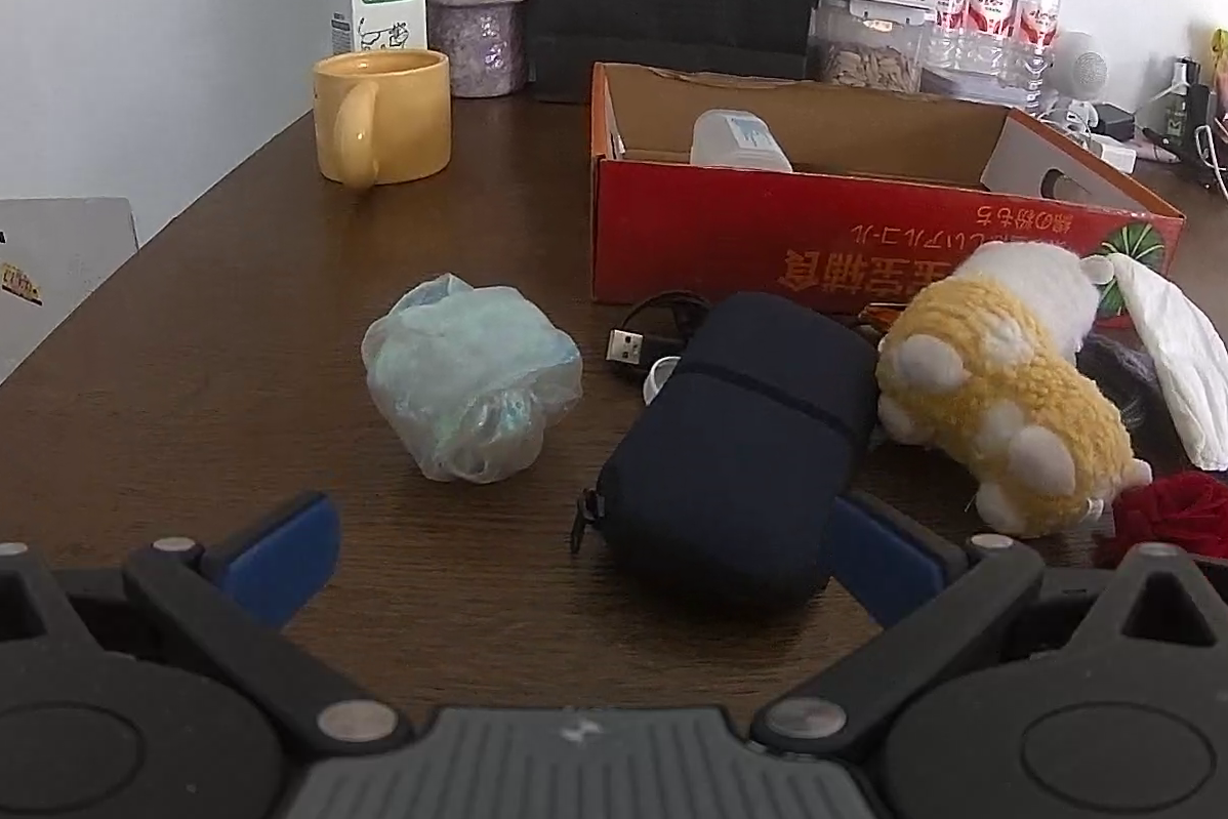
[request] If the arm on the image's left takes whichever of the two is further left, which does it take, the yellow mug or the dark pouch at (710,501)?
[reply] the yellow mug
[request] Adding atmospheric haze in post, where far objects fade toward gray, which of the yellow mug or the dark pouch would keep more of its original color?
[reply] the dark pouch
[request] Would the right arm have the shorter reach to the box at (898,187), if arms stood at the photo's left and right edges?
[reply] yes
[request] Is pulling the dark pouch to the left in the photo a way to move it away from the yellow mug?
[reply] no
